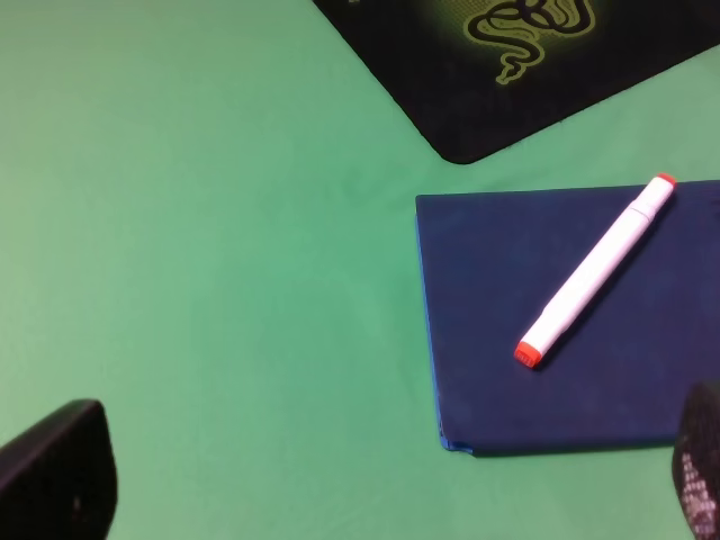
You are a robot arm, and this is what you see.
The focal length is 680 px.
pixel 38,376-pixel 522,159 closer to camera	pixel 38,376
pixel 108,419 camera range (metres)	0.366
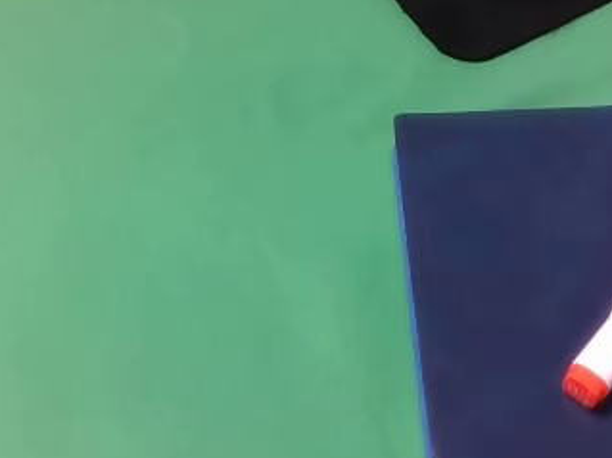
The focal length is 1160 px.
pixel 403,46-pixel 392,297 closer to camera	pixel 392,297
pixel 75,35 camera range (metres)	0.469
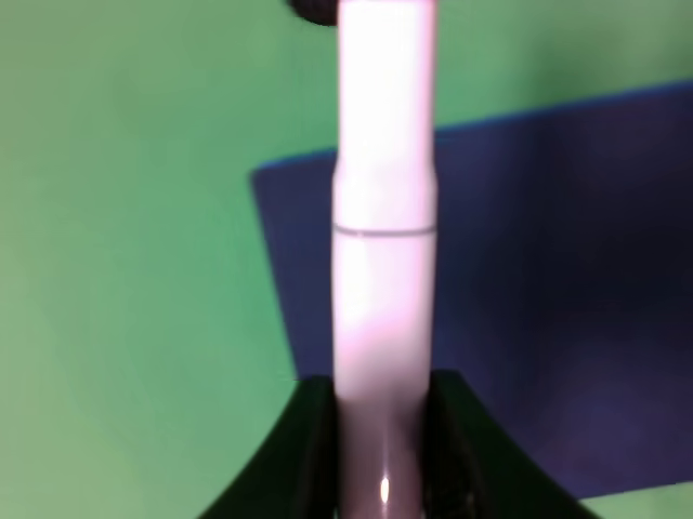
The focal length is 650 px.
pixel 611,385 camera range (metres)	0.244
